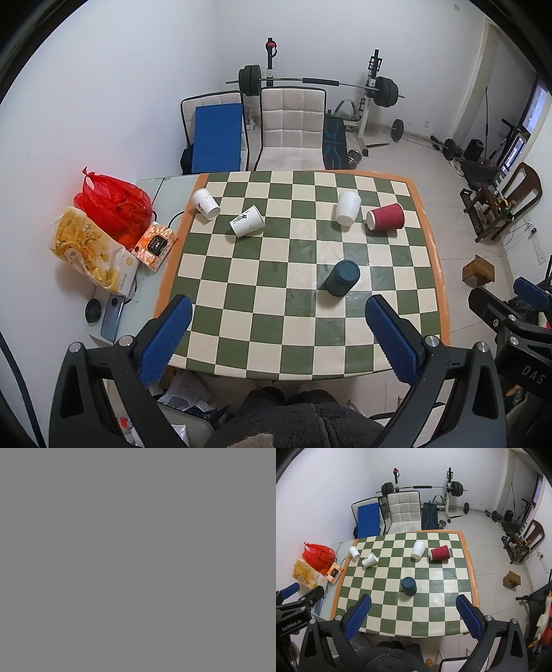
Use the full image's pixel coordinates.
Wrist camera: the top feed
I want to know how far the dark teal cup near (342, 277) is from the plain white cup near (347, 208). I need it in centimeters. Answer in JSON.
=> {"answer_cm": 24.5}
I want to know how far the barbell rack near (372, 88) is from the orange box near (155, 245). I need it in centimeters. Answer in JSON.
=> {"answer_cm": 212.7}
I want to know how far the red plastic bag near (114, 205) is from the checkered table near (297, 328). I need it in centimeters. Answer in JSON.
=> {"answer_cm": 63.8}
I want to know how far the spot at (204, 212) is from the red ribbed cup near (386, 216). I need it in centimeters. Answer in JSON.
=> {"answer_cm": 55.6}
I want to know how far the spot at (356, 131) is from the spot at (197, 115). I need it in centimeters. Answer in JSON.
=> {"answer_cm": 182.6}
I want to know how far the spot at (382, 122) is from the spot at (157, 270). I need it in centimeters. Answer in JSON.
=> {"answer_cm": 279.1}
